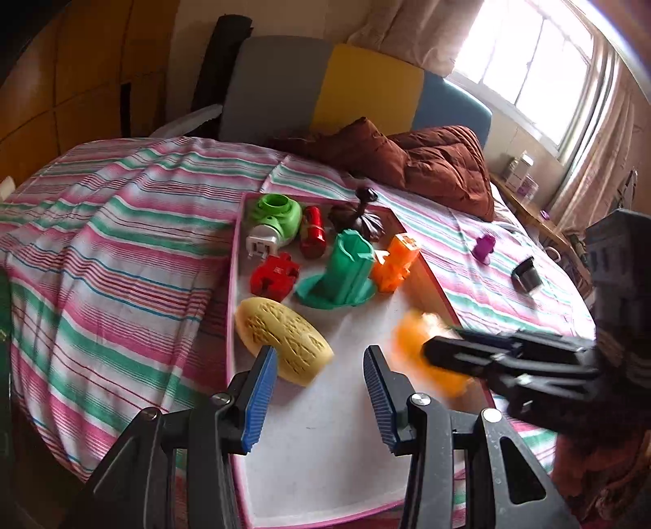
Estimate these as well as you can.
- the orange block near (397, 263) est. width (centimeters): 3
